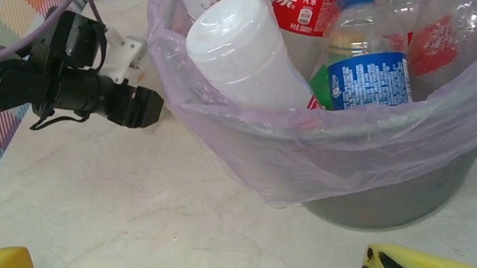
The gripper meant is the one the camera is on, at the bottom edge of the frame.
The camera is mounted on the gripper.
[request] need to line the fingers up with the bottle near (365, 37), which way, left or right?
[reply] right
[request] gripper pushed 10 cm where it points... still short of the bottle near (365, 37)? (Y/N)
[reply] Y
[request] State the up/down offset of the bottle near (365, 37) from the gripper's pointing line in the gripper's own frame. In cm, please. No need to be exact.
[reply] up 1 cm
